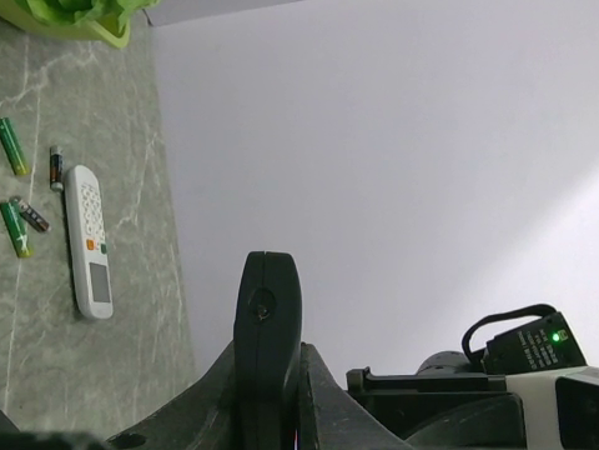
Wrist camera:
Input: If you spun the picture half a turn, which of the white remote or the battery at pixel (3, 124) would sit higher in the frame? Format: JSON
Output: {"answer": "the white remote"}
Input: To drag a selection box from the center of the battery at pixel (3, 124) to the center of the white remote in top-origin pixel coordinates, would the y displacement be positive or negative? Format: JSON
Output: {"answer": "positive"}
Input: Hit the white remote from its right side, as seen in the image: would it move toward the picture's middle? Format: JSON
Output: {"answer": "no"}
